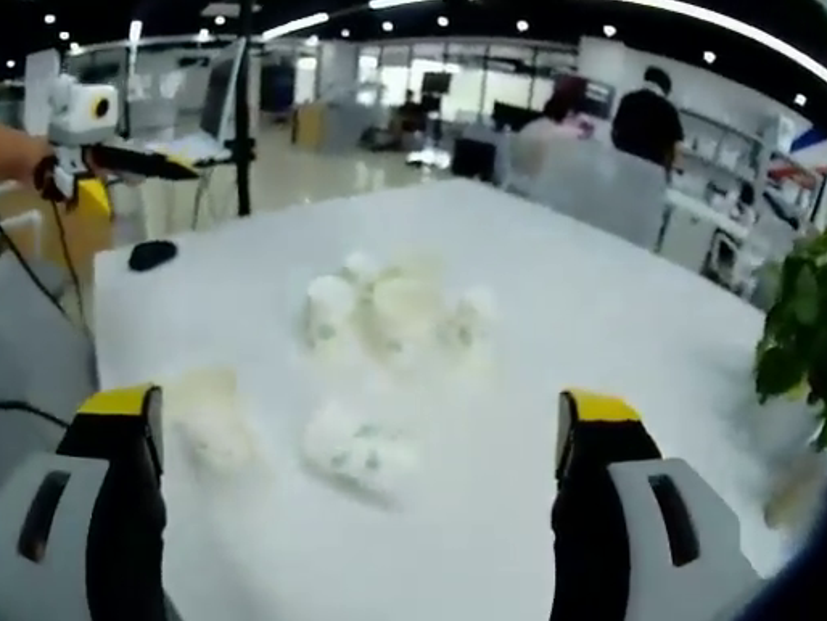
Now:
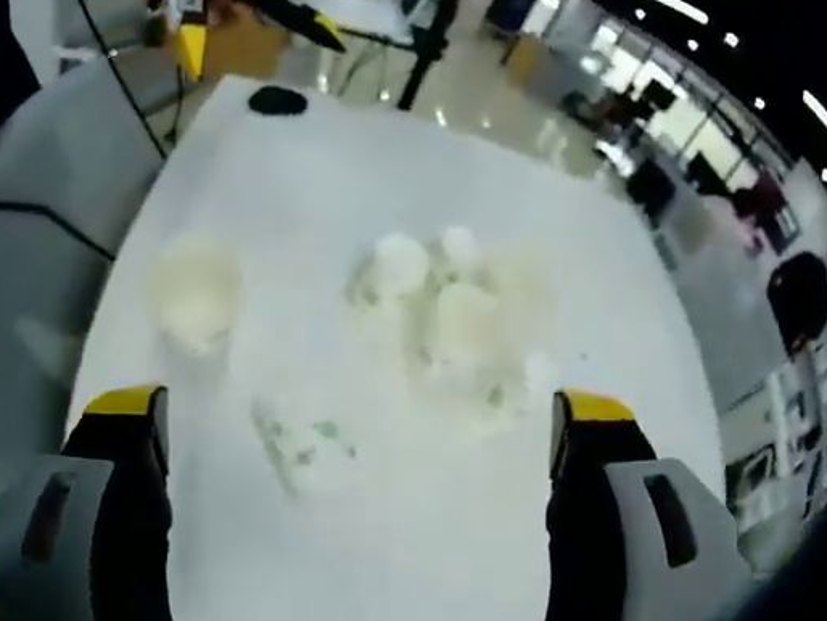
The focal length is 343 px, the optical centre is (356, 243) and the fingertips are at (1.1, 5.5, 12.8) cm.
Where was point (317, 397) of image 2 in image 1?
[342, 417]
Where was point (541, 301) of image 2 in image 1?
[443, 263]
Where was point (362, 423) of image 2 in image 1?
[387, 414]
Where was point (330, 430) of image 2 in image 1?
[369, 431]
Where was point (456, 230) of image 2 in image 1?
[353, 257]
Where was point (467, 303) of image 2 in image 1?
[396, 291]
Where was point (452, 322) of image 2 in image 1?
[395, 308]
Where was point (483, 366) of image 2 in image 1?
[436, 323]
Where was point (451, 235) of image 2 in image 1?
[351, 261]
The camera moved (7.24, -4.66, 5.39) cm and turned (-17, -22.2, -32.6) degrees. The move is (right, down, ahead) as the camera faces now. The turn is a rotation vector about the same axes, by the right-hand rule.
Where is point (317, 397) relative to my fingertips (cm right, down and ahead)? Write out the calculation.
In image 1: (342, 417)
Lens distortion: too large to triangulate
Estimated depth ≈ 27.5 cm
Right of the camera ≈ -3.4 cm
Down from the camera ≈ 13.5 cm
From the fingertips = (right, down, depth) - fingertips = (-3.4, 13.5, 27.5) - (1.1, 5.5, 12.8) = (-4.5, 8.0, 14.7) cm
Would closing now pinch that exact spot? no
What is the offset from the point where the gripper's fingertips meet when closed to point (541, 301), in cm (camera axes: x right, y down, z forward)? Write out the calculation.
In image 1: (443, 263)
Lens distortion: too large to triangulate
Estimated depth ≈ 31.6 cm
Right of the camera ≈ 19.2 cm
Down from the camera ≈ 6.1 cm
From the fingertips = (right, down, depth) - fingertips = (19.2, 6.1, 31.6) - (1.1, 5.5, 12.8) = (18.1, 0.6, 18.8) cm
Would closing now pinch that exact spot? no
